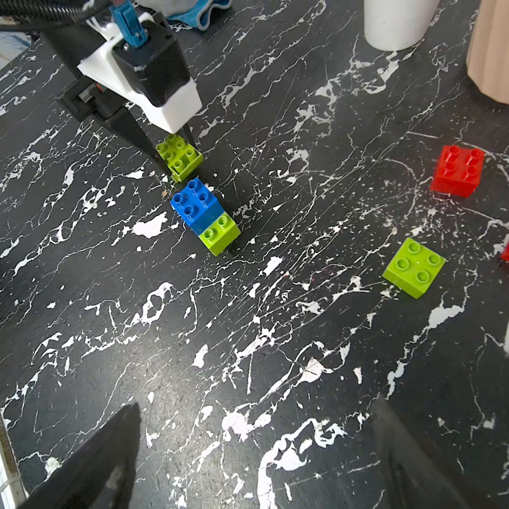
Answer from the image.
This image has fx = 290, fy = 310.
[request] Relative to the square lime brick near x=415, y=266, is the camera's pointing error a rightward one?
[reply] No.
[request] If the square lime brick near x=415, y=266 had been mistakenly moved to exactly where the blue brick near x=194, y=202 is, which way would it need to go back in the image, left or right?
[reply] Right.
